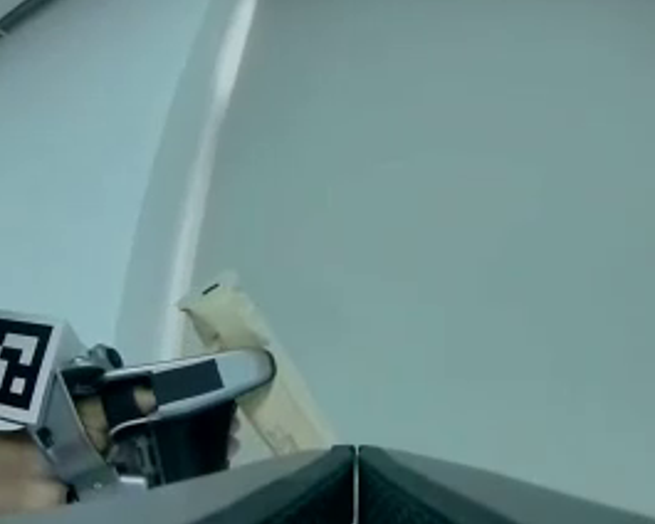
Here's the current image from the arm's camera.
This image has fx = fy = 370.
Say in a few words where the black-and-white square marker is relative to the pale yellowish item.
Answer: To its left
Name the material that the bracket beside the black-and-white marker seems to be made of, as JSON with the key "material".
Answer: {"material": "metal"}
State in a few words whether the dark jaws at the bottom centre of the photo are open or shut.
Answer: Shut, or very nearly so
Quick one: the packet at pixel column 228, row 334 nearer the lens than the surface at column 557, row 35? Write 1 for yes and 0 for no.
Answer: 1
